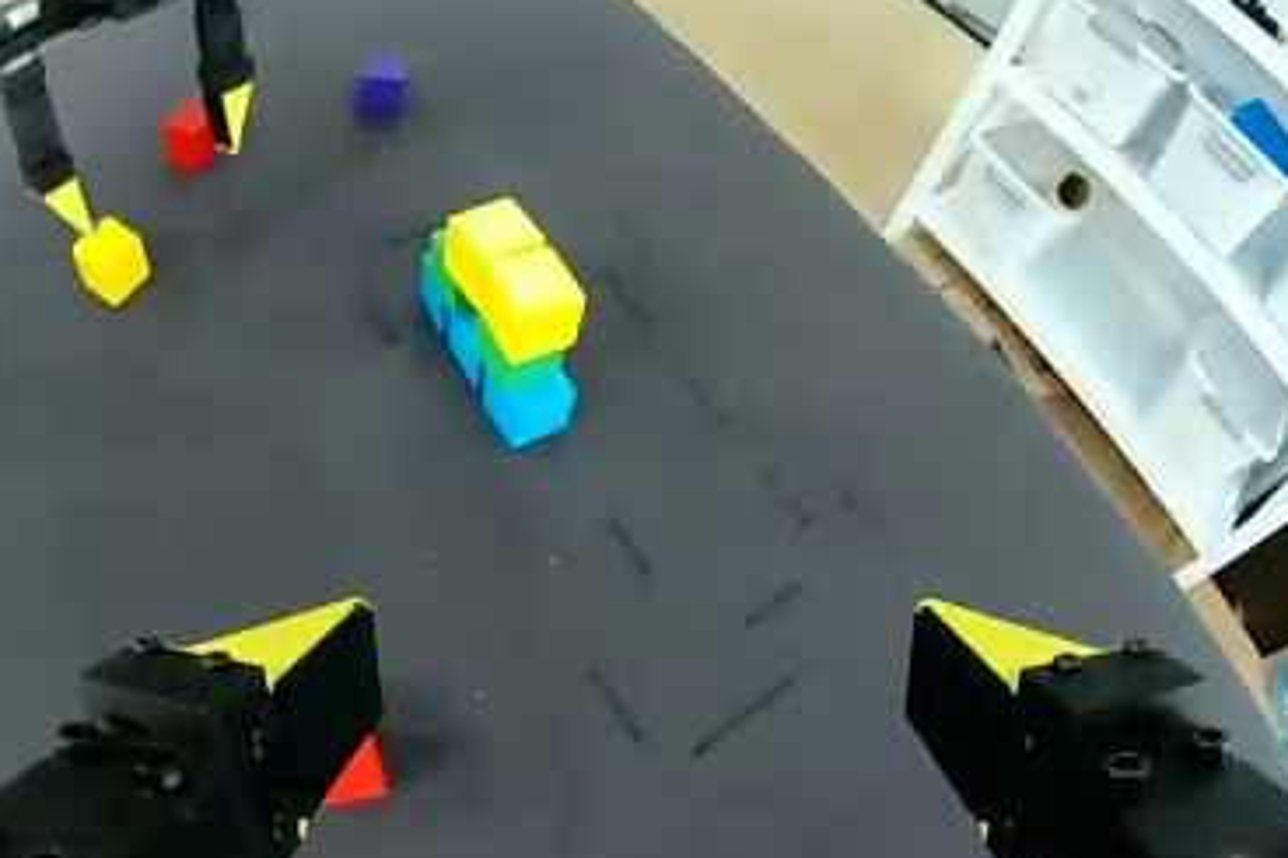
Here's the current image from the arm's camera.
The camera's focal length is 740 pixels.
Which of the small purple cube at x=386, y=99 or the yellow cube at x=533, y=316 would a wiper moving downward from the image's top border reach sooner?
The small purple cube
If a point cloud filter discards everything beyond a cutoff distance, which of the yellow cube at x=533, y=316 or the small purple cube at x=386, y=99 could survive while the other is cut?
The yellow cube
